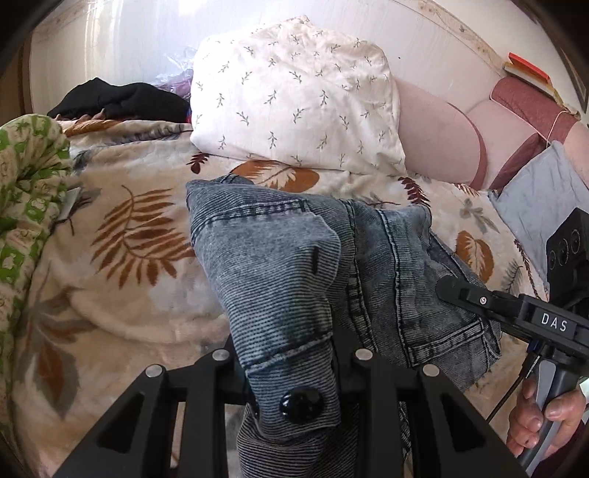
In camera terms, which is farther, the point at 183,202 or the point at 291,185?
the point at 291,185

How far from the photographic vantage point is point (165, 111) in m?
0.30

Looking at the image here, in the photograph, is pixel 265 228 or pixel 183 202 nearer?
pixel 265 228

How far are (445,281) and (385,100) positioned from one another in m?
0.39

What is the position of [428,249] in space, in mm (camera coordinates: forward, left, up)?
(160, -112, 2)

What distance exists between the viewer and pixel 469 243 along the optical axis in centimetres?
30.6

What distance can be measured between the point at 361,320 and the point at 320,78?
34.2cm

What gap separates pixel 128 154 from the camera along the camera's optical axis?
0.877 feet

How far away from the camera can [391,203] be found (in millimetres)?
324

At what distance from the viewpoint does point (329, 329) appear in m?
0.08

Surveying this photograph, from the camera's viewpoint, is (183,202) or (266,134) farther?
(266,134)

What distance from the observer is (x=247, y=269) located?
97mm

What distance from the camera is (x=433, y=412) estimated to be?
0.150 ft

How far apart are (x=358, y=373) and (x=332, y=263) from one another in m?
0.05

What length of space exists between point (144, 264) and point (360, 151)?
0.35 metres

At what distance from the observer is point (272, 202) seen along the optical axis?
0.414ft

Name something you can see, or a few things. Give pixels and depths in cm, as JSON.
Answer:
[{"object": "pants", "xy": [279, 265], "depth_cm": 9.4}, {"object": "black button", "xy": [300, 403], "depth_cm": 6.5}, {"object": "pillow", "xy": [295, 99], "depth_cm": 27.2}, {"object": "bed", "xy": [121, 295], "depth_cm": 15.4}]

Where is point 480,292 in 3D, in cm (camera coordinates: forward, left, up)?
(11.2, -13.0, -2.8)
